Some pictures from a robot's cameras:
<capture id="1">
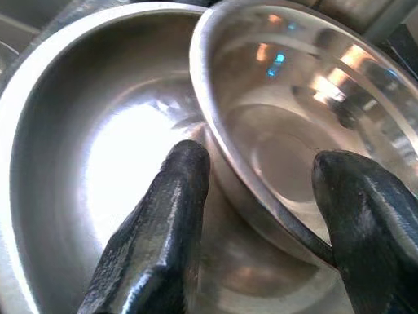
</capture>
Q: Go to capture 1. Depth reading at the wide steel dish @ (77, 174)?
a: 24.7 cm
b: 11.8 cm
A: b
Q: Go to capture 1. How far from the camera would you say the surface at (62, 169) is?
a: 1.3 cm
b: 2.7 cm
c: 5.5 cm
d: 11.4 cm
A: d
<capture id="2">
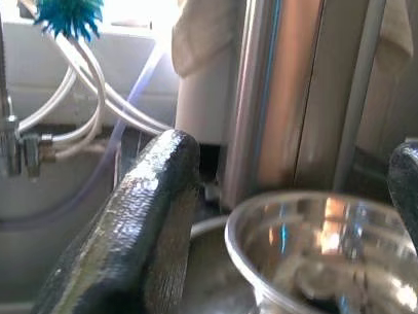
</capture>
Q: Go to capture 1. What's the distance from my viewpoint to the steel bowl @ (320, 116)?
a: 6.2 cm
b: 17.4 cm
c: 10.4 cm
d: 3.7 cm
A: b
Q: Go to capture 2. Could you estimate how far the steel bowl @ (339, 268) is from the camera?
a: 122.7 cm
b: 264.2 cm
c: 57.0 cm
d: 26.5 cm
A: d
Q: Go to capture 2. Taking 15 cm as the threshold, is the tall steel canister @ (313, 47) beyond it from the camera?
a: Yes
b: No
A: a
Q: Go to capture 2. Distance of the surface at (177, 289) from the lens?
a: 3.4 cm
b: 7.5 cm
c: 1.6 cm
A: b
